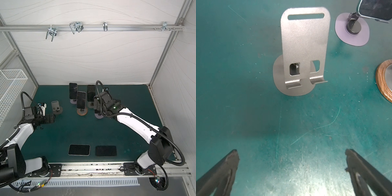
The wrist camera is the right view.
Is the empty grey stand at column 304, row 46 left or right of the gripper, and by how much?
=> Right: 1.7 centimeters
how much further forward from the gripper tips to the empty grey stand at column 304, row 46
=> Approx. 8.3 centimeters
